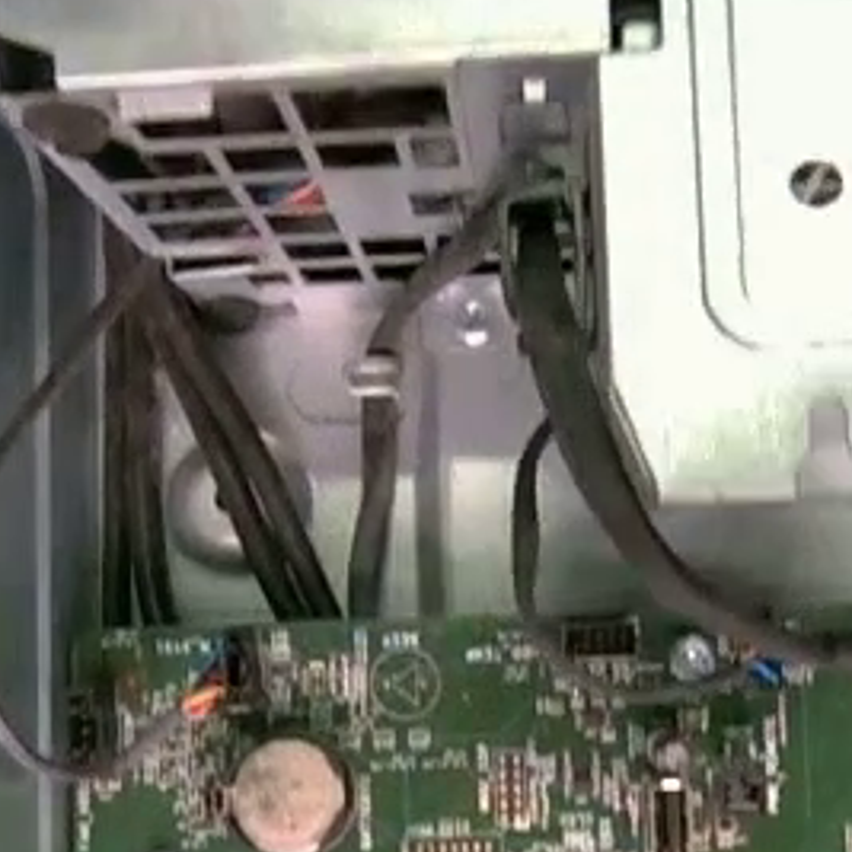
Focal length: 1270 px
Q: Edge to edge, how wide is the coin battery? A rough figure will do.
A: roughly 2cm
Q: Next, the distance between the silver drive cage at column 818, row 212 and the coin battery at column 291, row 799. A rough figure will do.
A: Around 13cm.
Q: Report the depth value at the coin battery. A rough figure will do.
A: The coin battery sits about 22cm away.
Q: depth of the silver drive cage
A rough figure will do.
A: Its depth is about 14cm.
